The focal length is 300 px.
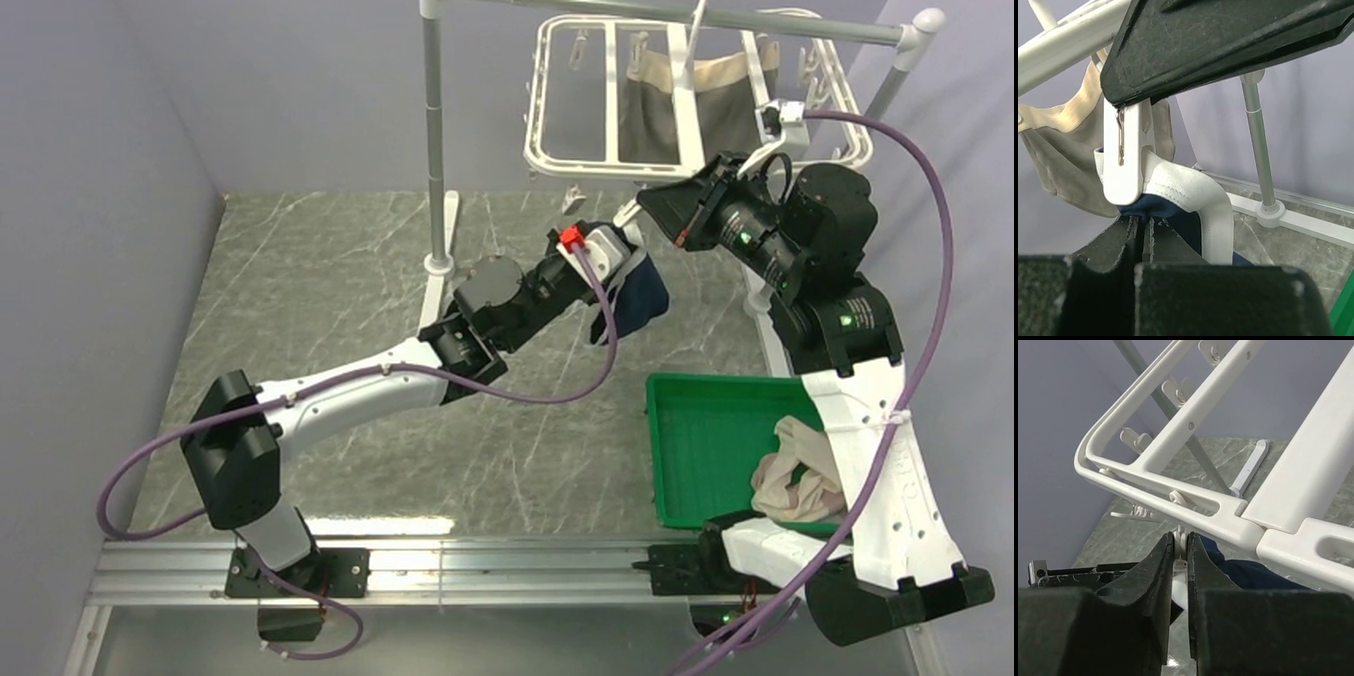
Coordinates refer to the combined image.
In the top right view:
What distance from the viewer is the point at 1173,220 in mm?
120

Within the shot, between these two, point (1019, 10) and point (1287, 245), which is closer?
point (1019, 10)

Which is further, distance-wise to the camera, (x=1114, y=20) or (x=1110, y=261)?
(x=1114, y=20)

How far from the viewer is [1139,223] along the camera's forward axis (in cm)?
10.8

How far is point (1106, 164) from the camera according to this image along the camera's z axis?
111mm

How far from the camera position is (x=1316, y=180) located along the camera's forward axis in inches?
25.89

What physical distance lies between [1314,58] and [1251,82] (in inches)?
5.63

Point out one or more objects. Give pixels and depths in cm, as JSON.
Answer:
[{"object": "white waistband", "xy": [1199, 202], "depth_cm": 11.6}]

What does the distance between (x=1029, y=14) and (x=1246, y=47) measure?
0.539m

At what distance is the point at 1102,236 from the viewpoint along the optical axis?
0.094 m

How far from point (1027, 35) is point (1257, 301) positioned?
582mm

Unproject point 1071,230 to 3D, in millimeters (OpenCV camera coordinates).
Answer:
(-246, 134, 611)

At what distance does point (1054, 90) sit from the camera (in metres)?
0.537

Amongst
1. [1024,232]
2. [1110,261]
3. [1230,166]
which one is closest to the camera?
[1110,261]

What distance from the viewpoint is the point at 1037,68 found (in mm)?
102

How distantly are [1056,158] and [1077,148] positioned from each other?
37 millimetres

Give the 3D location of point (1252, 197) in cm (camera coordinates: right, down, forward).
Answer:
(15.2, 6.7, 69.3)

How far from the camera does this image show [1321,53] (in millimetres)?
499
